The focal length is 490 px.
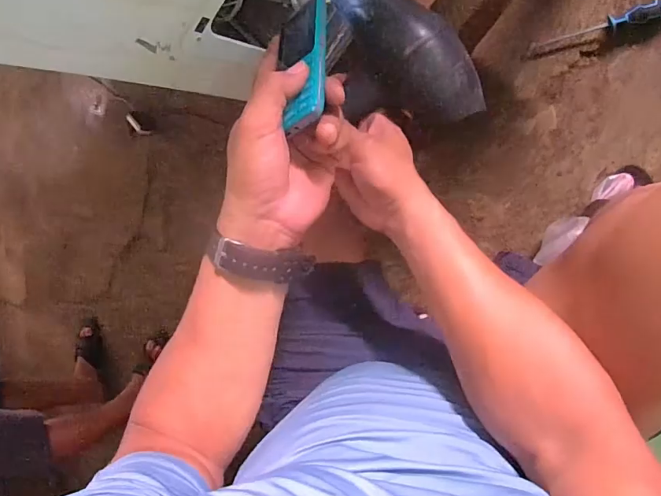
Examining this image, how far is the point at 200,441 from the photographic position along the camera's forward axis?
0.37 meters

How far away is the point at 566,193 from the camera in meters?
0.70

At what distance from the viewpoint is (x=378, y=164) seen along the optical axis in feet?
1.33

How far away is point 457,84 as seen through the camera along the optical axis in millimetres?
383

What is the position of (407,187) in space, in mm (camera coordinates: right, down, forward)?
(65, -49, 401)

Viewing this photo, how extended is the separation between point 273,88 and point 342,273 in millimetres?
327

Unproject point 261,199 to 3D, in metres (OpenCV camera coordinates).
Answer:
(-0.047, -0.033, 0.326)

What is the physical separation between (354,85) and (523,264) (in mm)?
318

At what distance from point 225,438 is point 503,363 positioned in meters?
0.23

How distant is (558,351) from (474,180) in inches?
19.92

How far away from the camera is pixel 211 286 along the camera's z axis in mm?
347

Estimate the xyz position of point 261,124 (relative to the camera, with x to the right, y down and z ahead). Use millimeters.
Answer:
(-45, -81, 310)

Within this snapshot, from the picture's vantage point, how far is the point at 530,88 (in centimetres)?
69.9

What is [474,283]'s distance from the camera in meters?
0.36

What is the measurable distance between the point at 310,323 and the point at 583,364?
1.100 ft

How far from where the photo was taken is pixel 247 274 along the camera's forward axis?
342 millimetres

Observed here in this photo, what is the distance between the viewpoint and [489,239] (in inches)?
30.80
